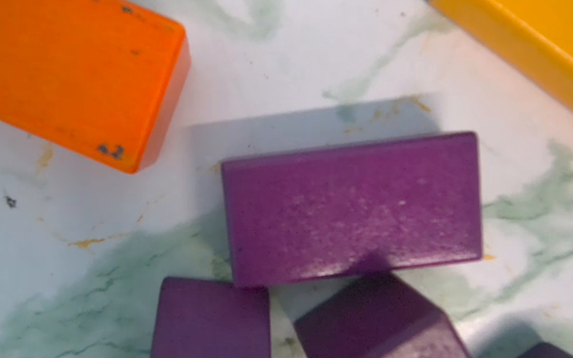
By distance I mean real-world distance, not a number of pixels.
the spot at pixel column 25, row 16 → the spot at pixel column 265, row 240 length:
0.067 m
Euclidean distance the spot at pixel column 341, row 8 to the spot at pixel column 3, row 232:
0.106 m
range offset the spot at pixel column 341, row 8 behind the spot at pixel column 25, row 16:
0.043 m
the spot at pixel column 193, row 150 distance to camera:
0.104 m
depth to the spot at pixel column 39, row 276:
0.097 m
